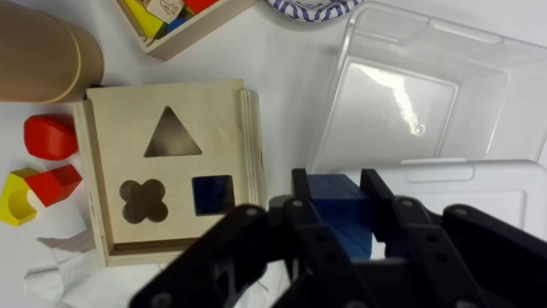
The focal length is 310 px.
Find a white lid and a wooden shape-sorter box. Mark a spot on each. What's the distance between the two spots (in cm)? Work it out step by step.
White lid: pixel (478, 188), depth ≈ 26.3 cm
Wooden shape-sorter box: pixel (171, 91), depth ≈ 25.3 cm
Difference across the image ≈ 26.7 cm
Depth difference = 26.3 - 25.3 = 1.0 cm
Straight-line distance = √(difference across the image² + depth difference²) = √(26.7² + 1.0²) = 26.7 cm
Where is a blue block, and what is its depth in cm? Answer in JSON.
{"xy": [341, 213], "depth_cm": 14.6}
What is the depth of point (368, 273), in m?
0.09
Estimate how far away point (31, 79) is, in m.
0.27
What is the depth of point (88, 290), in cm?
29.6
